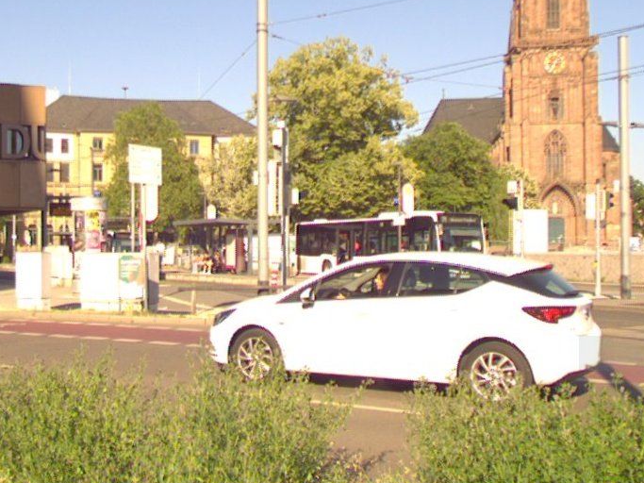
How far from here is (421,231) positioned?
132 ft

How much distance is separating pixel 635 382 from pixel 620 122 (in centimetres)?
1971

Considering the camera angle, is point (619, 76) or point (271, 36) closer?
point (271, 36)

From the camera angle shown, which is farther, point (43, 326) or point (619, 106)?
point (619, 106)

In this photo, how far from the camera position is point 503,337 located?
911 centimetres

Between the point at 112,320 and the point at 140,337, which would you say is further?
the point at 112,320

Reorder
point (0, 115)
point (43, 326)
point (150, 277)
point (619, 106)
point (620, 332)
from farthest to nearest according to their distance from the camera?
point (0, 115) → point (619, 106) → point (150, 277) → point (43, 326) → point (620, 332)

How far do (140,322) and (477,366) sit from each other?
387 inches

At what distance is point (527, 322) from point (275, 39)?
13863 millimetres

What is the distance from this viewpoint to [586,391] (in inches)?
347

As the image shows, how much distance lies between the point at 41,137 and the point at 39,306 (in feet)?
52.1

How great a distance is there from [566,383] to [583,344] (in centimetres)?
41

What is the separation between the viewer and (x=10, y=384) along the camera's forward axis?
10364 millimetres

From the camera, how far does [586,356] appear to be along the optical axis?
880 cm

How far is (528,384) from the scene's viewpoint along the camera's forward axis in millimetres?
9075

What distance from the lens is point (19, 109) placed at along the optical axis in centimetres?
3490

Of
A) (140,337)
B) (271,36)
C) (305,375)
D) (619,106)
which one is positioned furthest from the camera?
(619,106)

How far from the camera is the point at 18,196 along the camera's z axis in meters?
34.8

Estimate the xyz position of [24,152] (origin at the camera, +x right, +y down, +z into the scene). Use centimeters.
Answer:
(-1150, -337, 3503)

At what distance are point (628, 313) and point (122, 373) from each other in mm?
5815

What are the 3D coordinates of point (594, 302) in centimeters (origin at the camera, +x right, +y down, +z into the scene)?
(240, 53, 887)

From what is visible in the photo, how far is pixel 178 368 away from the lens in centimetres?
1177

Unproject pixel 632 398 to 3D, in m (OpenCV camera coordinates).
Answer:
(3.04, 1.51, 9.92)
